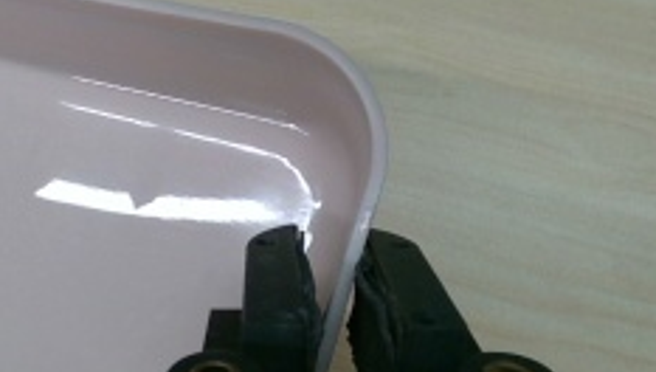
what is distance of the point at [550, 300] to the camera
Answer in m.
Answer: Estimated at 0.20 metres.
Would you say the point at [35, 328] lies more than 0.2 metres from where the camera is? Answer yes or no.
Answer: No.
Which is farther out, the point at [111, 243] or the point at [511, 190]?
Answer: My answer is the point at [511, 190].
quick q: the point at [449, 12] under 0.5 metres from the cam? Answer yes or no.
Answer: Yes.
